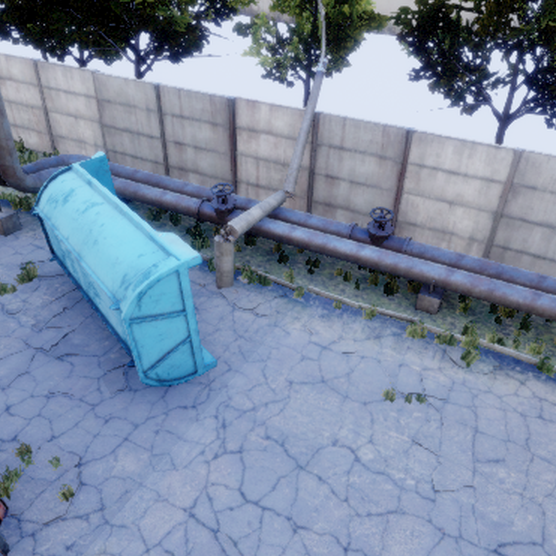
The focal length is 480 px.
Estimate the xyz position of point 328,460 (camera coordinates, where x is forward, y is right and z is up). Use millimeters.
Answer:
(8484, 939, -3265)

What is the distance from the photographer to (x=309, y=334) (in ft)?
37.5

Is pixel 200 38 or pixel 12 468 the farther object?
pixel 200 38

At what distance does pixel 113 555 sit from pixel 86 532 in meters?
0.59

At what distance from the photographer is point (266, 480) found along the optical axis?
8139mm

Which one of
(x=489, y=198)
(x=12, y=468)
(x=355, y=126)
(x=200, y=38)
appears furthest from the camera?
(x=200, y=38)

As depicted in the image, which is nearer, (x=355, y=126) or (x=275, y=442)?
(x=275, y=442)

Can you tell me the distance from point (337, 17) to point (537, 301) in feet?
41.1

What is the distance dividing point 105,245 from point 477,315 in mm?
9181

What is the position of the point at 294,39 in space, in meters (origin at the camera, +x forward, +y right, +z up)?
(19.16, 0.73, 9.47)

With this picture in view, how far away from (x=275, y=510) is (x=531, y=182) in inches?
411

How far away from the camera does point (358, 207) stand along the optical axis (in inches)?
599

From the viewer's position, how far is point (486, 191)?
1308 cm

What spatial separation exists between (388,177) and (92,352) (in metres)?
9.44

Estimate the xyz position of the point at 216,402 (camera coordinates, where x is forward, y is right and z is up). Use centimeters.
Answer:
(958, -118, -247)

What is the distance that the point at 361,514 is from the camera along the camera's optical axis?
7.63 metres

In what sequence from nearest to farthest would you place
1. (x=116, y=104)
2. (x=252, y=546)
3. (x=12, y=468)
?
(x=252, y=546), (x=12, y=468), (x=116, y=104)

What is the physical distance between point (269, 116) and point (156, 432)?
10304mm

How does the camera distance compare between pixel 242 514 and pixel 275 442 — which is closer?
pixel 242 514

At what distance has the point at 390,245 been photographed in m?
13.0

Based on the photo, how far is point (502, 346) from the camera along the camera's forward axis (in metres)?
11.0

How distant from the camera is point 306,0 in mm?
19399

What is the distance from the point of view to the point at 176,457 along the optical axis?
8487 millimetres
